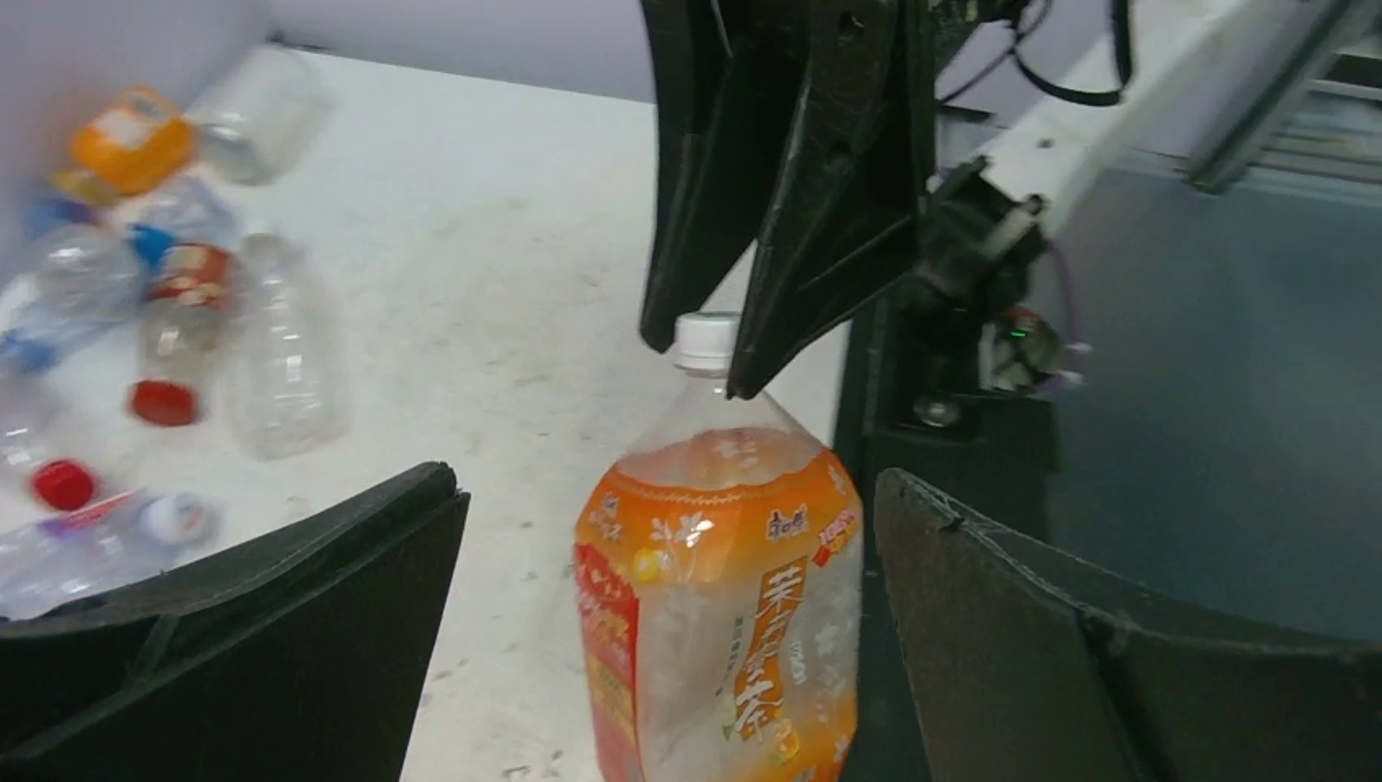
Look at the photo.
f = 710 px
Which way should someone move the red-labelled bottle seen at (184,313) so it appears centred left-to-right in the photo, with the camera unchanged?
Right.
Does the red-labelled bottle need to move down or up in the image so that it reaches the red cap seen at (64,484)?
Down.
